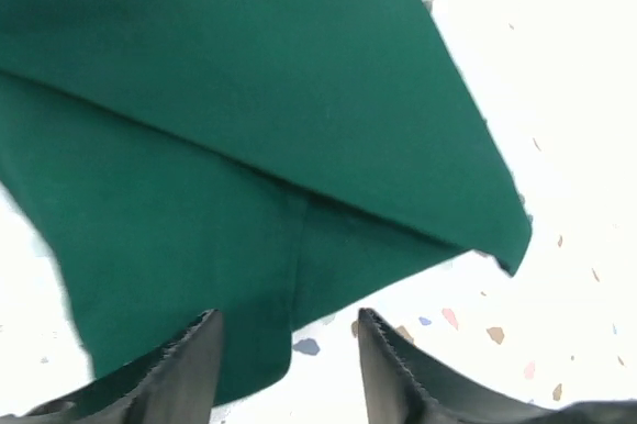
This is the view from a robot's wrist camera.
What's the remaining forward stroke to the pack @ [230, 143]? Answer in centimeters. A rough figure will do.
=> About 7 cm.
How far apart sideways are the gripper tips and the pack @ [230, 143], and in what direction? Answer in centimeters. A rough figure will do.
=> 3 cm to the left.
